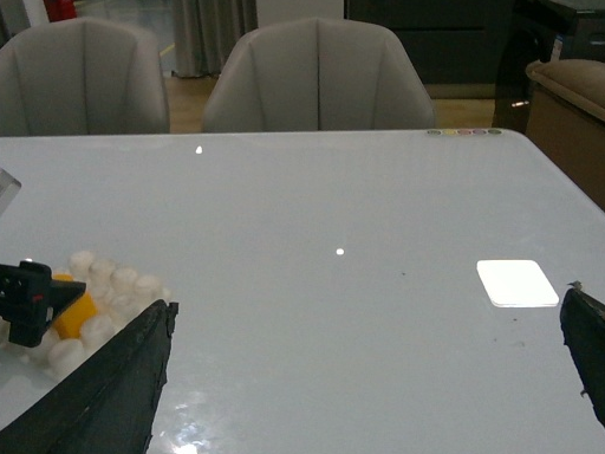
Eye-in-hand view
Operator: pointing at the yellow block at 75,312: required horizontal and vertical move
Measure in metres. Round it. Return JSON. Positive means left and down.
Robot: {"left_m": 0.22, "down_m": 0.22}
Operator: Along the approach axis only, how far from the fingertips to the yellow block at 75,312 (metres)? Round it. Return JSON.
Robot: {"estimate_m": 0.23}
